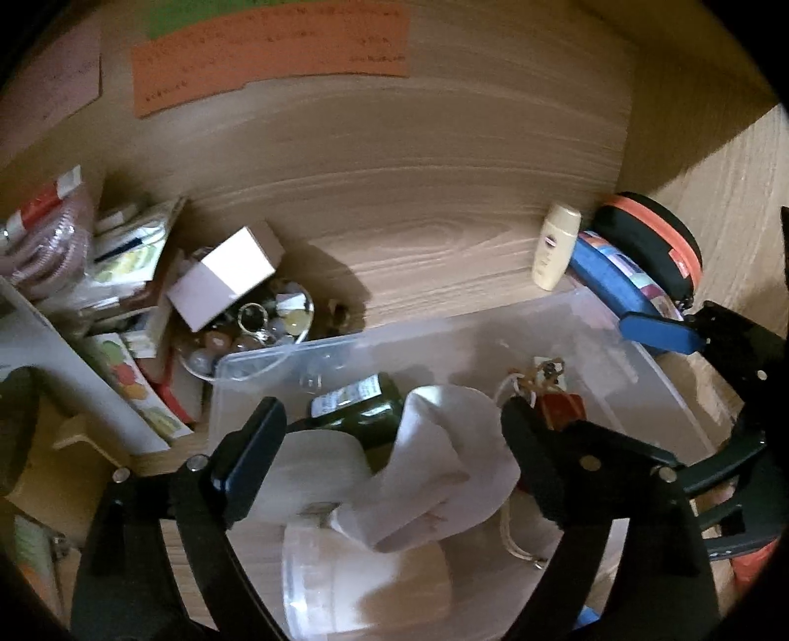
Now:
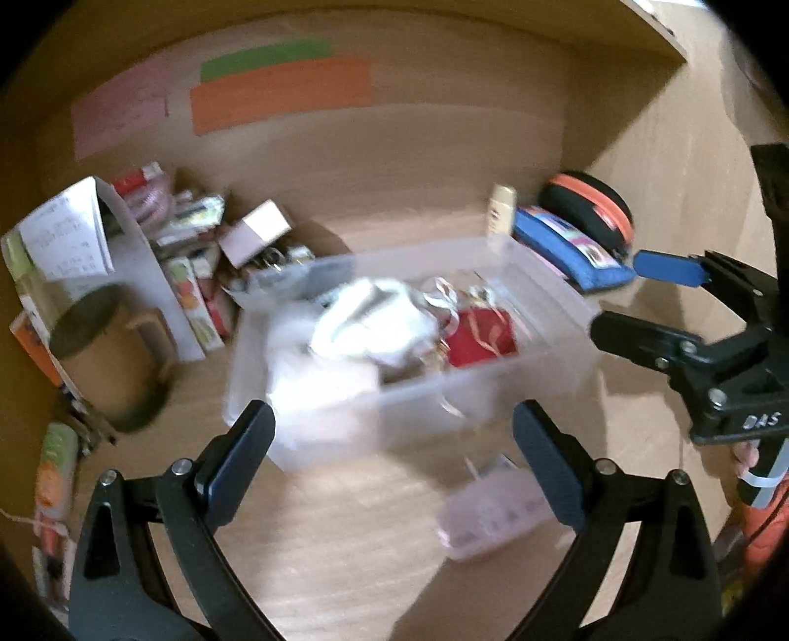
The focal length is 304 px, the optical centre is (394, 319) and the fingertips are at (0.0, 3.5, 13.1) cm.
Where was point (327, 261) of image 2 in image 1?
[338, 339]
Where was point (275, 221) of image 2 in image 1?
[252, 262]
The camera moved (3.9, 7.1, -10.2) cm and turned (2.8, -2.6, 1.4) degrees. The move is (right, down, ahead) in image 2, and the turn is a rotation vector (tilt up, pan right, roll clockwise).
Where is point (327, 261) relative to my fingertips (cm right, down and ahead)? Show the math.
Same point in image 1: (338, 339)
Lens distortion: small
With the camera's turn undone = (338, 339) rotated by (-2.8, 2.6, -1.4) degrees = (353, 355)
Parallax in y = 355 − 261 = 94 px
Pixels from centre = 355 − 319 = 36 px
Depth = (focal length × move down − pixels from centre × move ahead) ÷ parallax = (304 × 7.1 − 36 × (-10.2)) ÷ 94 = (2158.4 − (-367.2)) ÷ 94 = 2525.6 ÷ 94 = 26.9 cm
Right of the camera ≈ -6.2 cm
Down from the camera ≈ -5.3 cm
Offset = (right, down, depth) − fingertips = (-6.2, -5.3, 26.9) − (0.0, 3.5, 13.1) = (-6.2, -8.8, 13.8) cm
If I closed now, would that point be between the fingertips? no
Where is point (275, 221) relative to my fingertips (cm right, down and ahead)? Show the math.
Same point in image 1: (252, 262)
Lens distortion: too large to triangulate
Depth by eye ≈ 26.8 cm
Right of the camera ≈ -11.6 cm
Down from the camera ≈ -9.6 cm
Offset = (right, down, depth) − fingertips = (-11.6, -9.6, 26.8) − (0.0, 3.5, 13.1) = (-11.6, -13.1, 13.7) cm
If I closed now, would that point be between the fingertips? no
